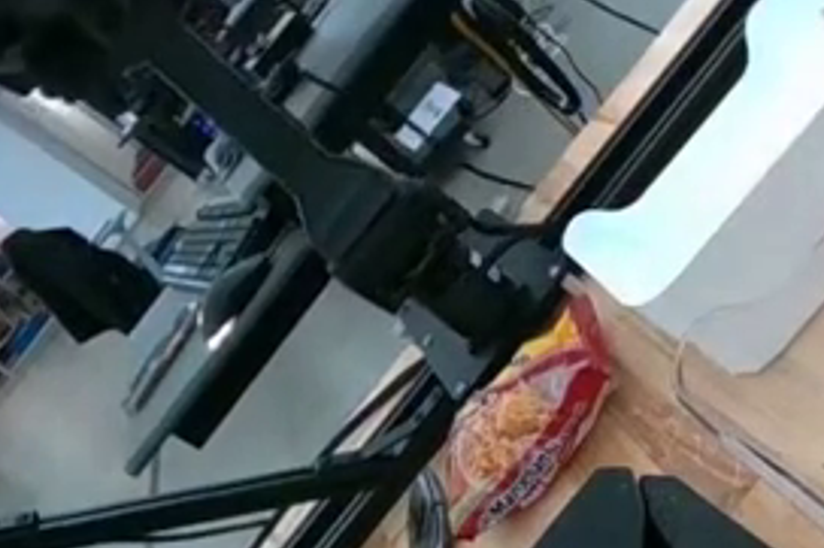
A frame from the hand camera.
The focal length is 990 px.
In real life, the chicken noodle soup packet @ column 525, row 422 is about 136 millimeters long.
